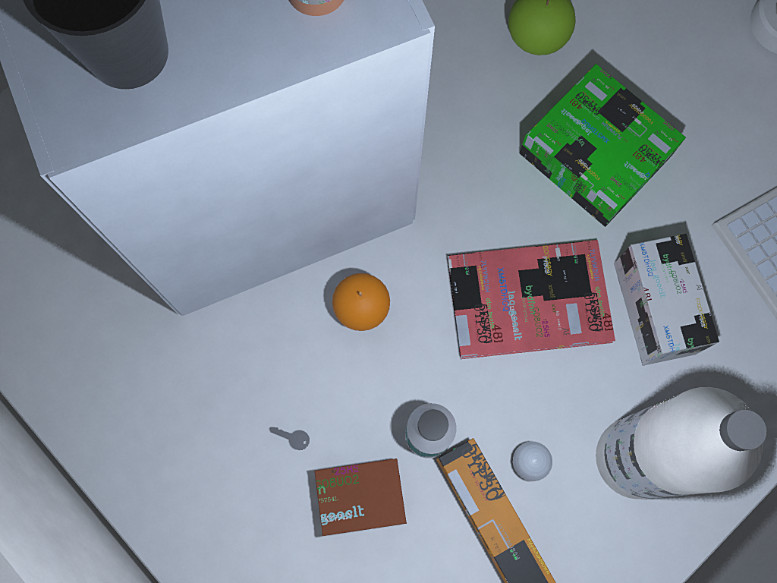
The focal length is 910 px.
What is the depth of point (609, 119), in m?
1.03
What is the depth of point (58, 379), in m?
1.01
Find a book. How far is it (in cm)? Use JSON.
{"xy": [530, 299], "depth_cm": 101.8}
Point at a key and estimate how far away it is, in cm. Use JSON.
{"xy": [294, 437], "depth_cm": 98.8}
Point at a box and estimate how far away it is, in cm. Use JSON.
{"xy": [600, 144], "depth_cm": 101.9}
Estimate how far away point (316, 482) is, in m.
0.95
